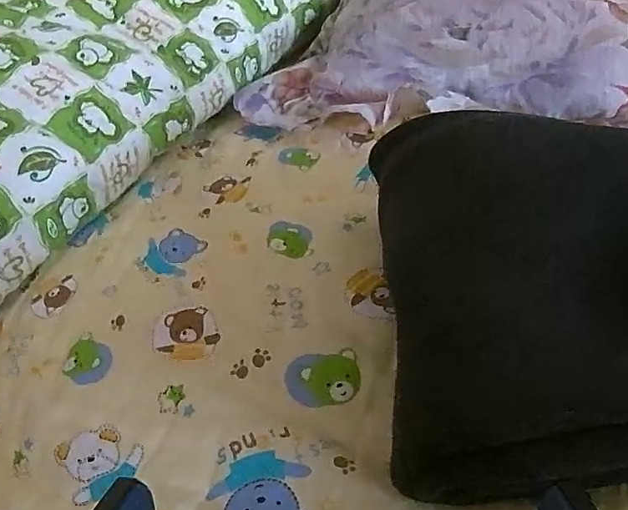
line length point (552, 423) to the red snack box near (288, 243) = Not visible
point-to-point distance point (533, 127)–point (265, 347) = 13.5 cm
